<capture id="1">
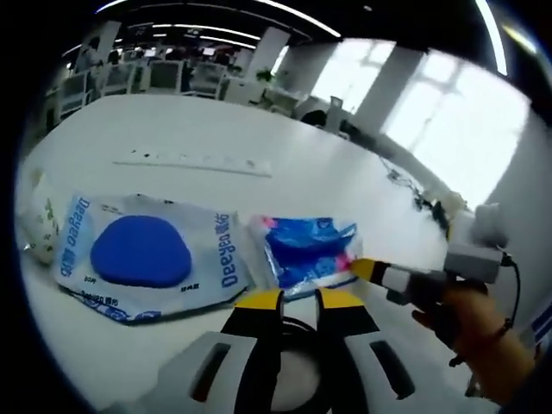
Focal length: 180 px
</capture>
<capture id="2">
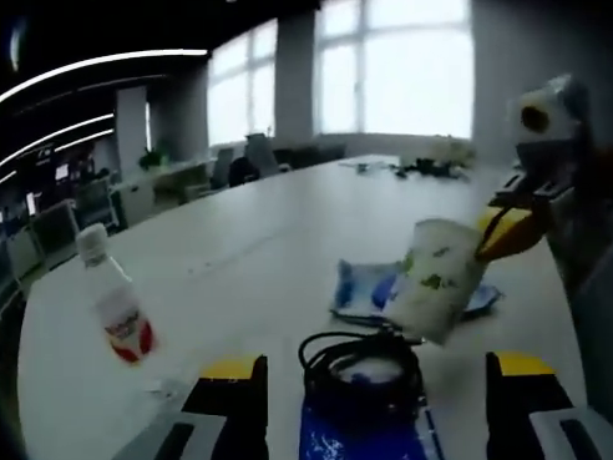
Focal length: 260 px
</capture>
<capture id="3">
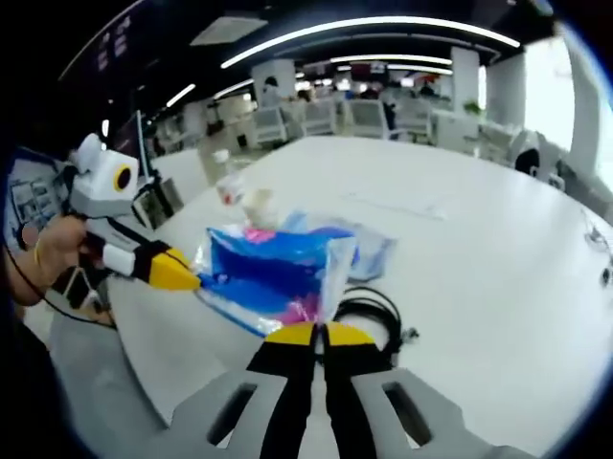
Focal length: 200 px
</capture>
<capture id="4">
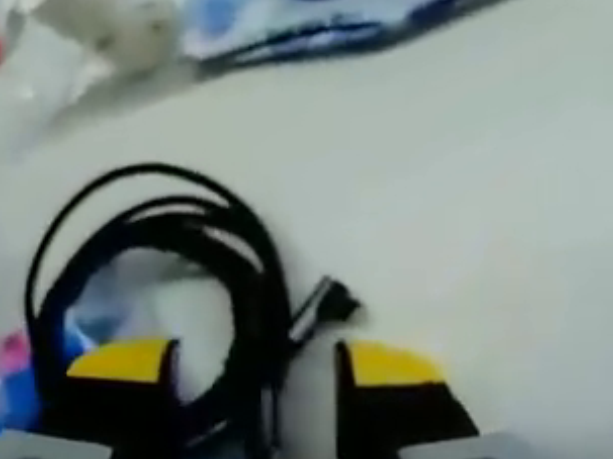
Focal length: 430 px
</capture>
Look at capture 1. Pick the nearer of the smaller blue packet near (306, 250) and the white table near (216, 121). The smaller blue packet.
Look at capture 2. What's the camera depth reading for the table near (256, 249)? Roughly 52.6 centimeters.
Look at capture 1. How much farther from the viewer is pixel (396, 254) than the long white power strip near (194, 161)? Roughly 4.7 centimeters.
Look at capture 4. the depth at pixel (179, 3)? Roughly 23.4 centimeters.
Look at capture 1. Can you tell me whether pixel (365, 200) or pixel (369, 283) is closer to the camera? Pixel (369, 283).
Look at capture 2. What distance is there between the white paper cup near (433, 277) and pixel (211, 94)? Roughly 495.0 centimeters.
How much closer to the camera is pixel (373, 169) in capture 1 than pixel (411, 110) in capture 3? 154.3 centimeters.
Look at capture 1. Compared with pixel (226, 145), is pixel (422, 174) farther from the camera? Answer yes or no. Yes.
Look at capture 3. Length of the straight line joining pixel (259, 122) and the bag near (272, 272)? Roughly 315.6 centimeters.
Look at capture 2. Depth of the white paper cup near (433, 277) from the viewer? Roughly 15.8 centimeters.
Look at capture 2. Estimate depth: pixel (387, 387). Roughly 16.9 centimeters.
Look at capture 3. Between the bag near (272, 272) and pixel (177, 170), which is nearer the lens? The bag near (272, 272).
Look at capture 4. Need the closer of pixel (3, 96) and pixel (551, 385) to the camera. Pixel (551, 385).
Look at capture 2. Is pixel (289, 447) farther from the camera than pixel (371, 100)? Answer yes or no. No.
